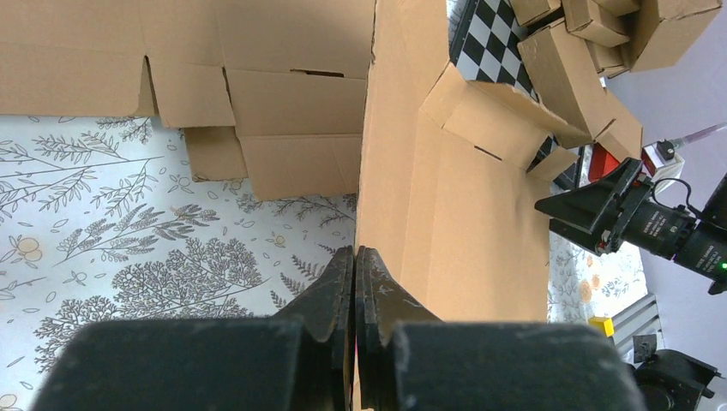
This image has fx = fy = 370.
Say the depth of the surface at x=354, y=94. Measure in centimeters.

36.6 cm

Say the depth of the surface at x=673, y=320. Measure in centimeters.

72.8 cm

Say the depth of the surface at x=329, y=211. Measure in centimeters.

36.9 cm

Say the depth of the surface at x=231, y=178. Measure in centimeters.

31.6 cm

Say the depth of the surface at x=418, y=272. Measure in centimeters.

32.6 cm

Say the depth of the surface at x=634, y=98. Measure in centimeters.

72.1 cm

